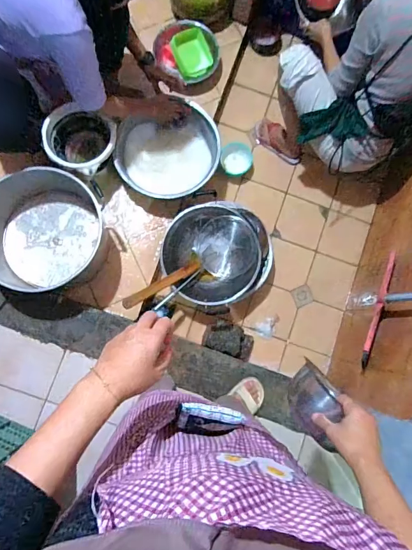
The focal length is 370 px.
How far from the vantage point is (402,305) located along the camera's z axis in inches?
44.60

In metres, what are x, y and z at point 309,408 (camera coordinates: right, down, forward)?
(0.182, 0.235, 0.645)

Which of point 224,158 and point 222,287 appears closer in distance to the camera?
point 222,287

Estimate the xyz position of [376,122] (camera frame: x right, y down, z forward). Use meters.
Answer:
(0.575, -0.512, 1.232)

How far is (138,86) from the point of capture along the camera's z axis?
4.700 ft

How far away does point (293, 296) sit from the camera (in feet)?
5.148

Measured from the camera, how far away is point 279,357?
151.8 cm

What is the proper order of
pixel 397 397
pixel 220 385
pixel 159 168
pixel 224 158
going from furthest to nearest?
pixel 224 158, pixel 159 168, pixel 220 385, pixel 397 397

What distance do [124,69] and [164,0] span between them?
0.418 metres

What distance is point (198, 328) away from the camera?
1521 millimetres

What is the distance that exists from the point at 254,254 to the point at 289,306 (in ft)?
1.071

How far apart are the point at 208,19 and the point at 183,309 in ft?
3.944

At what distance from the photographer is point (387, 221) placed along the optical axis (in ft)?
4.920

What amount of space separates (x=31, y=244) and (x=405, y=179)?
1520 mm

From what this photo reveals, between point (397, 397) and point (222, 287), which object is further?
point (222, 287)

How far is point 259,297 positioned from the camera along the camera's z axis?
154.6 centimetres

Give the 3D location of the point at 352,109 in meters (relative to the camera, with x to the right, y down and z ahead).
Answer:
(0.493, -0.558, 1.233)

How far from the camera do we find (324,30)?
1372 mm

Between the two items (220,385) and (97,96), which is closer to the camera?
(97,96)

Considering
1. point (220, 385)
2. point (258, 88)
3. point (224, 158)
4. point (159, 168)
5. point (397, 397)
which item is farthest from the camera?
point (258, 88)

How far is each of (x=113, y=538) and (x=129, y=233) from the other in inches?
52.58

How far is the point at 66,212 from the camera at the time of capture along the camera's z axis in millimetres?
1367

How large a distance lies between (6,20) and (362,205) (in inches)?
57.89
